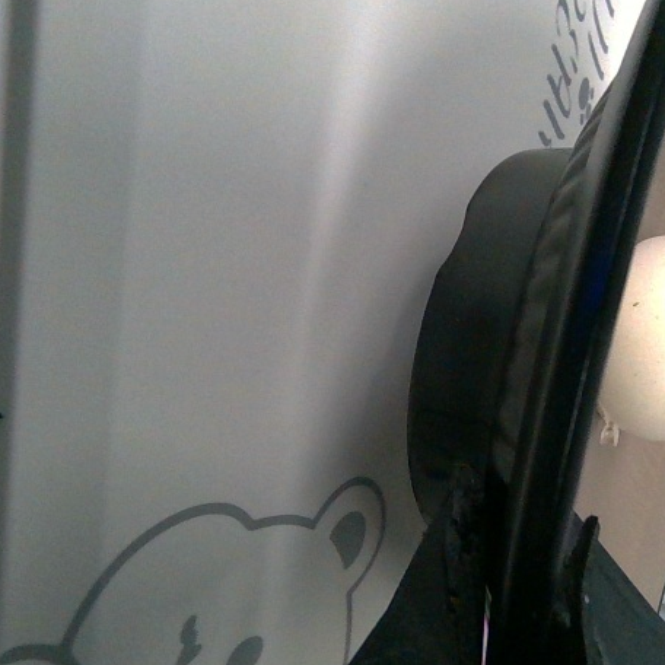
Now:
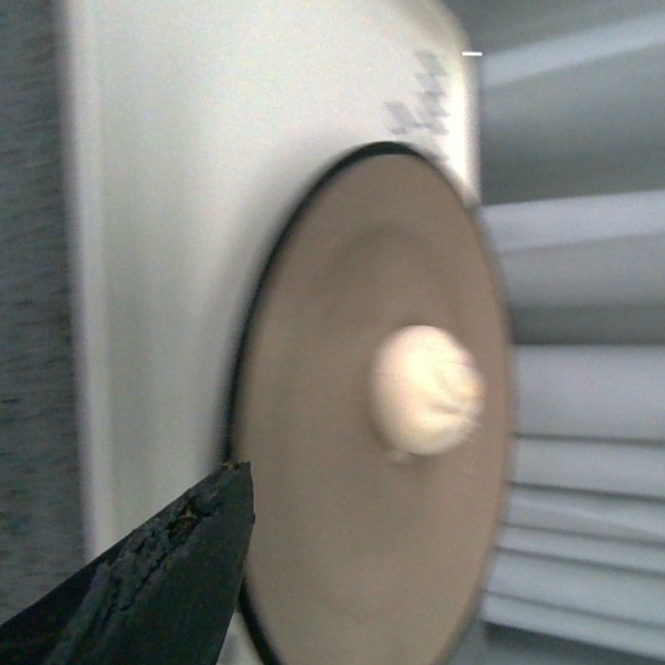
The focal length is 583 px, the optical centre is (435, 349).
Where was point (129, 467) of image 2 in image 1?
[68, 456]
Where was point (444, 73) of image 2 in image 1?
out of view
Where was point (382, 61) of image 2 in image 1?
out of view
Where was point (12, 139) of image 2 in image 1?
out of view
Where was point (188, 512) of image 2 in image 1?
on the gripper
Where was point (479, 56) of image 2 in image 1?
out of view
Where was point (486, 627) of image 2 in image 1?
hidden
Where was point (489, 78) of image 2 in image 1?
out of view
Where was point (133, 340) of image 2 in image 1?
[113, 193]
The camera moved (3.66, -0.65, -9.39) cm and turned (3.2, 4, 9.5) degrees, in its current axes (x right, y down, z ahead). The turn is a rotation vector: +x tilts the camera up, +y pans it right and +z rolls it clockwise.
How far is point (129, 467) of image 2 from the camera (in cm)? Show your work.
Match in image 1: (68, 456)
Lens distortion: small
Corrected for the turn = (68, 456) rotated by (-3.2, -4, -9.5) degrees = (30, 563)
Disparity in x = 30 - 129 = -99 px
Pixels from centre = 30 - 435 = -405 px
Depth = (focal length * move right - pixels from centre * move ahead) / disparity = (583 * 3.66 - (-405) * (-9.39)) / (-99) = (2133.78 - 3802.95) / (-99) = -1669.17 / (-99) = 16.9 cm
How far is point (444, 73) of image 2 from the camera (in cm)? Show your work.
Match in image 1: out of view, so can't triangulate
Depth ~ 39.0 cm
